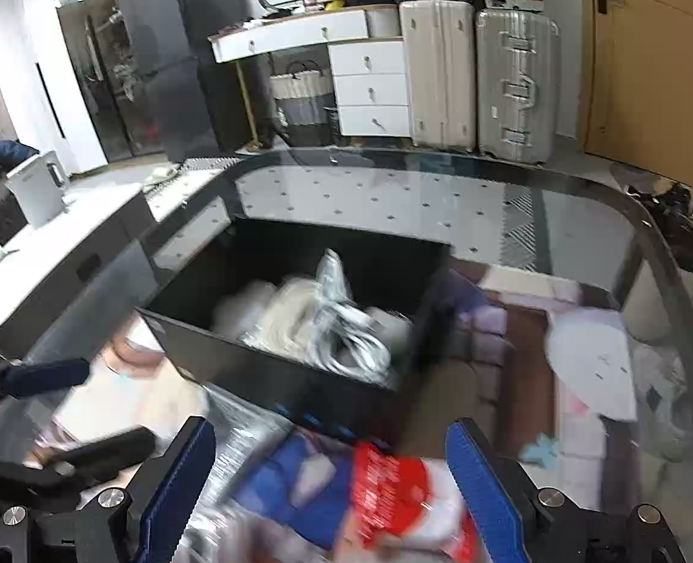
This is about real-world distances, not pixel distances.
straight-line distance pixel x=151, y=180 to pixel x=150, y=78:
65.7 centimetres
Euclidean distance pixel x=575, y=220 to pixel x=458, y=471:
42.2 centimetres
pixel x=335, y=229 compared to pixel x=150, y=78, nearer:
Pixel x=335, y=229
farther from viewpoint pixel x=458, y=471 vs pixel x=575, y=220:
Pixel x=575, y=220
